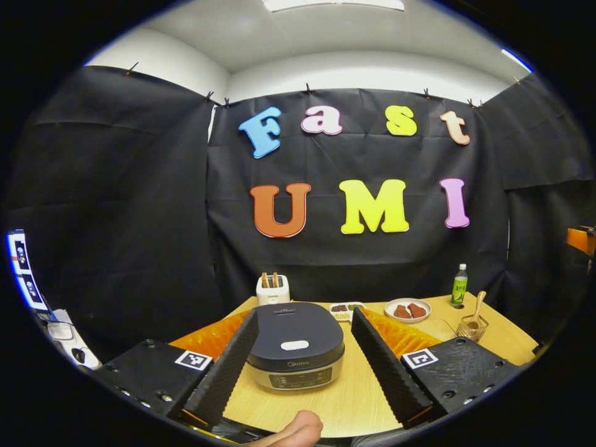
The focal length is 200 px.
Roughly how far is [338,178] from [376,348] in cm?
92.2

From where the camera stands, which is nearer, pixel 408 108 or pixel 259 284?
pixel 259 284

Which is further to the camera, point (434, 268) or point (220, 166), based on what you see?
point (220, 166)

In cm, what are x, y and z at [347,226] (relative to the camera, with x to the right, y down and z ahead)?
(23.2, 1.5, 91.2)

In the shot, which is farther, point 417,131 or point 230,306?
point 230,306

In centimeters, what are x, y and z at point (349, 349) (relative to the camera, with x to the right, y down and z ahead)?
(14.2, 41.5, 44.9)

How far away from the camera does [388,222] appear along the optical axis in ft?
2.896

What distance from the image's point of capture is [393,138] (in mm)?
876

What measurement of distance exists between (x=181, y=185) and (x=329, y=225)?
0.785 meters

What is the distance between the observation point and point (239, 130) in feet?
3.377

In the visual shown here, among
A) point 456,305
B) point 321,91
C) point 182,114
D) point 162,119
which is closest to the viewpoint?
point 456,305

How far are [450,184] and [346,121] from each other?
2.228 feet

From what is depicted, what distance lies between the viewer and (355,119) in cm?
93.6

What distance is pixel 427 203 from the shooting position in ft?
2.715

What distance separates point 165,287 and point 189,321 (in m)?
0.257

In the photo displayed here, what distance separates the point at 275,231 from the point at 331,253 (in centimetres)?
29.4

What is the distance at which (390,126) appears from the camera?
88.7cm

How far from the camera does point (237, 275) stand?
1.015 m

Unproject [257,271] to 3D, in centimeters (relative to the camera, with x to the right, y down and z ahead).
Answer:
(-20.7, 27.4, 95.8)

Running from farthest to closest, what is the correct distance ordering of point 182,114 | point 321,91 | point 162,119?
1. point 321,91
2. point 182,114
3. point 162,119

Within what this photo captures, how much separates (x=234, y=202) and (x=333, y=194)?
19.89 inches

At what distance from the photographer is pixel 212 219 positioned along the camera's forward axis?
1.008 metres

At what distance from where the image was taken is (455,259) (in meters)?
0.743
